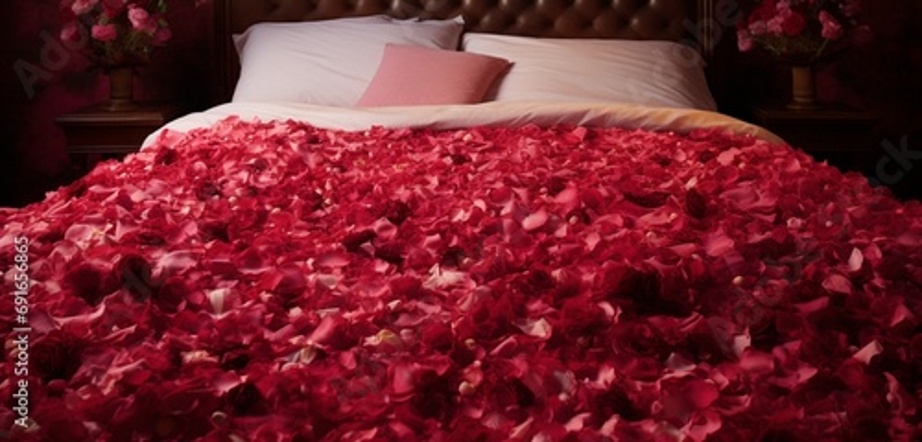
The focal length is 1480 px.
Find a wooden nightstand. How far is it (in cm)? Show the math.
Pixel: (823, 131)
Edge pixels: (749, 115), (878, 146)
Apparent span = √((878 - 749)² + (146 - 115)²) = 133 px
Physical span ≈ 36.7 cm
Distance = focal length × physical span / apparent span = 1480 × 36.7 / 133 = 408.4 cm
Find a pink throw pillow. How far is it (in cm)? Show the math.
Pixel: (430, 78)
Edge pixels: (369, 83), (508, 67)
Apparent span = √((508 - 369)² + (83 - 67)²) = 140 px
Physical span ≈ 36.5 cm
Distance = focal length × physical span / apparent span = 1480 × 36.5 / 140 = 385.9 cm
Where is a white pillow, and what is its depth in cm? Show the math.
Pixel: (596, 70)
Edge pixels: (463, 48), (707, 81)
Apparent span = √((707 - 463)² + (81 - 48)²) = 246 px
Physical span ≈ 66.3 cm
Distance = focal length × physical span / apparent span = 1480 × 66.3 / 246 = 398.9 cm
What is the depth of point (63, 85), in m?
4.415
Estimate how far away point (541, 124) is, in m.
3.481
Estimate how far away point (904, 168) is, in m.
4.560
